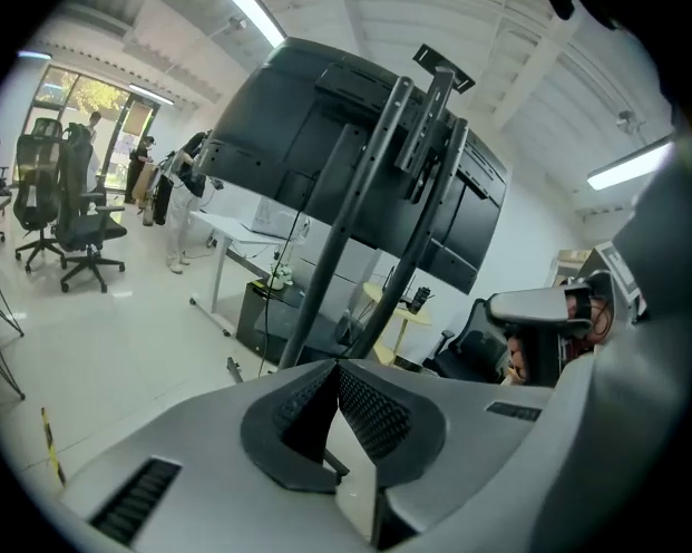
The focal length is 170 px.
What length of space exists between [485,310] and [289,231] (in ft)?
6.512

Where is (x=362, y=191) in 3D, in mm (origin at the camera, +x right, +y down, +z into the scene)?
(40, -202, 371)

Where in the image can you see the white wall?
(532, 220)

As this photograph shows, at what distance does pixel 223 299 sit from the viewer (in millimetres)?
1446

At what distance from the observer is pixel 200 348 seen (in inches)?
34.37

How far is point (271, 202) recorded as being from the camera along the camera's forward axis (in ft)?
3.453

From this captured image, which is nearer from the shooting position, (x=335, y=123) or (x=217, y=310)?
(x=335, y=123)

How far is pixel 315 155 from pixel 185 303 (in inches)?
62.24

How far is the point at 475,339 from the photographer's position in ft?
4.504

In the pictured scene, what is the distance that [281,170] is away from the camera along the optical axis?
16.31 inches

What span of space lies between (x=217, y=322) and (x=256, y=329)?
95.6 centimetres

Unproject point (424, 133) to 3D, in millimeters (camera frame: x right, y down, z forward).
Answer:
(236, -427, 385)

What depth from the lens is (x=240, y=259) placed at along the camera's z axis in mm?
2234

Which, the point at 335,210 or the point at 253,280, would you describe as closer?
the point at 335,210

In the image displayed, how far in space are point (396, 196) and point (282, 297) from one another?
2.980ft

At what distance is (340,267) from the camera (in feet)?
4.374

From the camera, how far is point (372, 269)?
1.577 metres

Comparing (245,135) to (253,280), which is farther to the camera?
(253,280)
